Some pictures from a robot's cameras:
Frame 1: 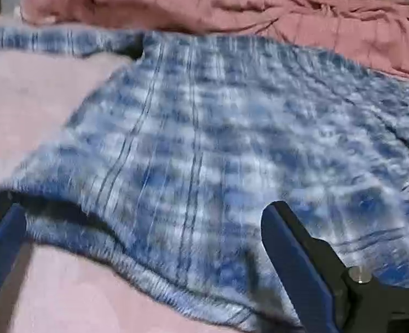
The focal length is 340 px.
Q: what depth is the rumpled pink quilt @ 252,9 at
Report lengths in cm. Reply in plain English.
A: That's 84.6 cm.
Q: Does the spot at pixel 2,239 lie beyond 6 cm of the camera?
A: yes
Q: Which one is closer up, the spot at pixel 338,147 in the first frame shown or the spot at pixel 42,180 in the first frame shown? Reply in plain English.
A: The spot at pixel 42,180 in the first frame shown is closer.
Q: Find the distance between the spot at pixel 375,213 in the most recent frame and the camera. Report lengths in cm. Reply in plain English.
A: Approximately 17.8 cm.
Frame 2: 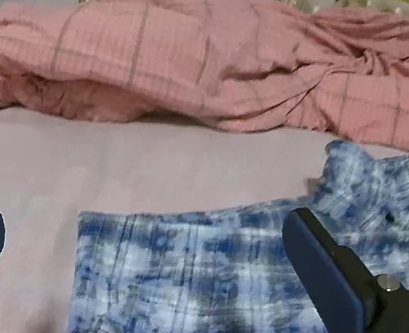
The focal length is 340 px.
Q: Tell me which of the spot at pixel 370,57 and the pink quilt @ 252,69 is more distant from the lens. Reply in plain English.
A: The more distant is the spot at pixel 370,57.
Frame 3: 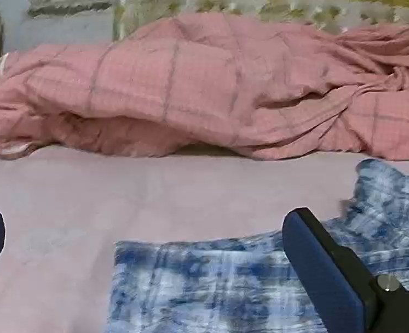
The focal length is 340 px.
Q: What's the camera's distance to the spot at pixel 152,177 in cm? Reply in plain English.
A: I'd estimate 47.3 cm.
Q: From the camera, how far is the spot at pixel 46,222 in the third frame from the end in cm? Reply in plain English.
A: 13.3 cm, roughly.
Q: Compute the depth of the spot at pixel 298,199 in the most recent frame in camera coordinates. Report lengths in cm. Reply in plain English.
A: Approximately 42.4 cm.
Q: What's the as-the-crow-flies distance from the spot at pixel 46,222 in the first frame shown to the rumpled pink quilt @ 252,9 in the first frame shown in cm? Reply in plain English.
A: Roughly 86.7 cm in a straight line.
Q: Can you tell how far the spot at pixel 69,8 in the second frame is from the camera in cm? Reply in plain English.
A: The depth is 46.0 cm.
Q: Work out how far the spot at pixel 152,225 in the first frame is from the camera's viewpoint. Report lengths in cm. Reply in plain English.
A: Approximately 14.9 cm.
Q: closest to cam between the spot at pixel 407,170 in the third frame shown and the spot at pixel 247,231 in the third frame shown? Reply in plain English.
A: Should be the spot at pixel 247,231 in the third frame shown.
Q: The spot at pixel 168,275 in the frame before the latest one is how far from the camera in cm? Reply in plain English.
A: About 23.5 cm from the camera.
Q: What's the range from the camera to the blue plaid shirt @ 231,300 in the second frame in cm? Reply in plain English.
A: 22.6 cm from the camera.
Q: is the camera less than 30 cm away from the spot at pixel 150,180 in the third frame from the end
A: yes
